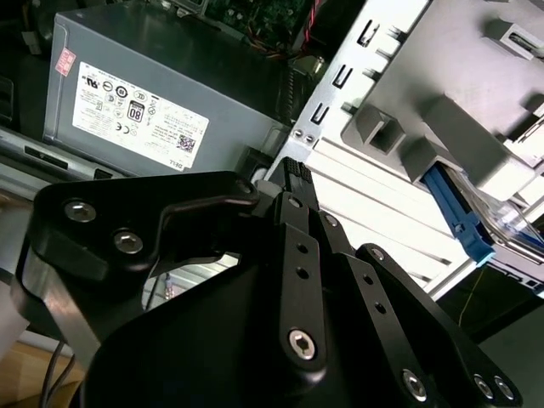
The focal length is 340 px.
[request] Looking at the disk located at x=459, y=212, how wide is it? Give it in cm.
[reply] About 2.1 cm
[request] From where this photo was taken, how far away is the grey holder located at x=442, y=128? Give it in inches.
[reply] About 12.2 in
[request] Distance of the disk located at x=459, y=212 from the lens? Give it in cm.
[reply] About 28.0 cm
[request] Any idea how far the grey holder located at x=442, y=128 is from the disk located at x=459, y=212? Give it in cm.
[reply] About 8.2 cm
